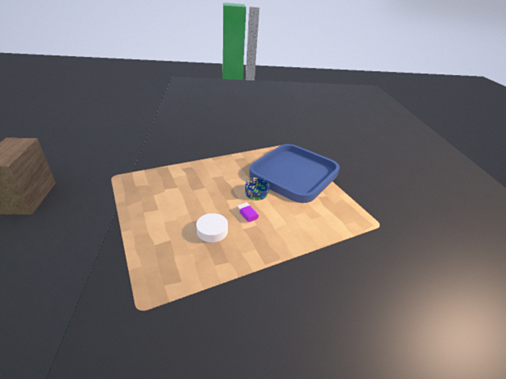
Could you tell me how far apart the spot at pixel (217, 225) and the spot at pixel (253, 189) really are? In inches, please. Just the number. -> 5.6
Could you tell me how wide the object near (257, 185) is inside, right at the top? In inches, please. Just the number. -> 1.9
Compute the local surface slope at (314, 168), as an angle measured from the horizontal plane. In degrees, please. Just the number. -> 0
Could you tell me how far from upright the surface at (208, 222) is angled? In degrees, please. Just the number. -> 90
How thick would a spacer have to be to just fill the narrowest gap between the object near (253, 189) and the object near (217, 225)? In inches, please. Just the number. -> 3.5
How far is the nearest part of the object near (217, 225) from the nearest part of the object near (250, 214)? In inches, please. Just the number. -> 1.5
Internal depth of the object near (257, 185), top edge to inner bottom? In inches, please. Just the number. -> 0.7
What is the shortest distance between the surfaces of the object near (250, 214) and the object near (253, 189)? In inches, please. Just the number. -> 0.9
